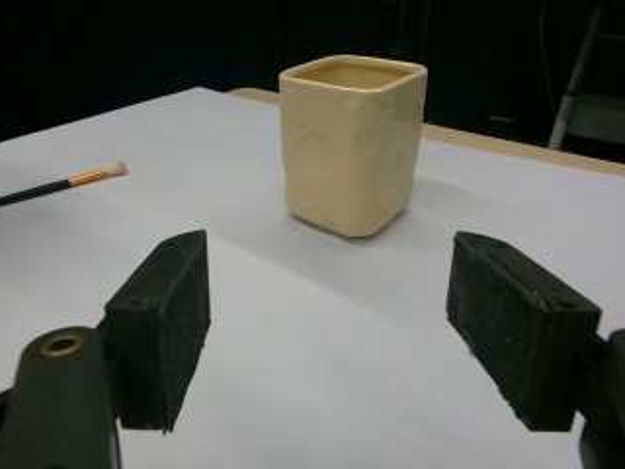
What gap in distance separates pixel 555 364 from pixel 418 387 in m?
0.147

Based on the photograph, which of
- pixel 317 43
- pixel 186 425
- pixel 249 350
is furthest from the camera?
pixel 317 43

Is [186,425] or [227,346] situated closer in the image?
[186,425]

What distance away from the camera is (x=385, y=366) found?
0.218 meters

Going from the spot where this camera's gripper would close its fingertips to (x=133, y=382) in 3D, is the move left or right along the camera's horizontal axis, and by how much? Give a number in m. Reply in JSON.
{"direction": "left", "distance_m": 0.034}

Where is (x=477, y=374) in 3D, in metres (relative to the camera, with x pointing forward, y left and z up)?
(0.214, -0.082, -0.069)

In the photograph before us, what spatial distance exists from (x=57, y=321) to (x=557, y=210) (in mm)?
366

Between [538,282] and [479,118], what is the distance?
205.6 cm

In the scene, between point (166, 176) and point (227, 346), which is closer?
point (227, 346)

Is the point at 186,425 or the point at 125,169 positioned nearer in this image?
the point at 186,425

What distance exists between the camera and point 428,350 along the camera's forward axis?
226 mm

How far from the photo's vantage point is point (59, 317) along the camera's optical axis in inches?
9.72

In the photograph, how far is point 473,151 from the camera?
445 mm

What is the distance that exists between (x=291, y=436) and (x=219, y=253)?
148 mm

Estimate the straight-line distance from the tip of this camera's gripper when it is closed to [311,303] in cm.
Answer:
14.8

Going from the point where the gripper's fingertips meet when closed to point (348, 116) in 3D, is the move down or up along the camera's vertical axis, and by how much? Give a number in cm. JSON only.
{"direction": "up", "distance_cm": 7.7}

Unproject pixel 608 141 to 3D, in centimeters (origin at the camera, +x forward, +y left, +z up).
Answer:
(149.8, -101.9, 32.0)

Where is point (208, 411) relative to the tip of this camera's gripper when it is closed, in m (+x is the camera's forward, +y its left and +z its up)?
(0.084, 0.053, -0.077)

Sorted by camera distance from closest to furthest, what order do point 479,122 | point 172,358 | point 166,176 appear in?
point 172,358 < point 166,176 < point 479,122

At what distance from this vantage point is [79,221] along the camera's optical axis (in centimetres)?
33.6

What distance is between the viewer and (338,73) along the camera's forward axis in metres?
0.327

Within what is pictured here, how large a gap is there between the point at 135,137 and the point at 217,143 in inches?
4.09

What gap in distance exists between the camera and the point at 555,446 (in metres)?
0.183

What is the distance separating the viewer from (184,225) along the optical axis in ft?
1.085

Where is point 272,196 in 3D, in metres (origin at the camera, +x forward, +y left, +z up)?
(0.368, 0.035, 0.033)

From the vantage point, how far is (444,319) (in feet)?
0.807

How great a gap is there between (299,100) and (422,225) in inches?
5.27
